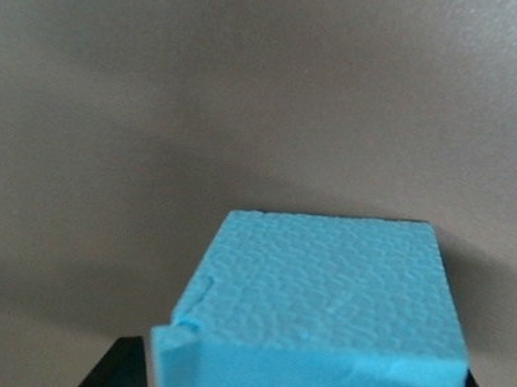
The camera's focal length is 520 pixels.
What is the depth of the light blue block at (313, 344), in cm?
9.6
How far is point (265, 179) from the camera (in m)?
0.145
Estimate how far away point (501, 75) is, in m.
0.130
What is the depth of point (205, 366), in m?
0.097
